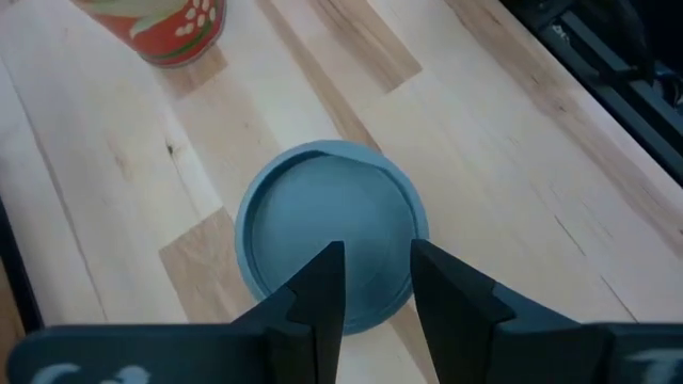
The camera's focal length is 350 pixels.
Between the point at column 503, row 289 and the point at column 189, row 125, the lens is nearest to the point at column 503, row 289.
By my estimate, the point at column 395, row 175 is 11.5 cm from the camera.
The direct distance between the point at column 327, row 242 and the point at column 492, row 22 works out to 14.1 cm.
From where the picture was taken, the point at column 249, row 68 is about 19.5 cm away.
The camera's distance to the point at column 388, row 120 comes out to 17.5 cm.
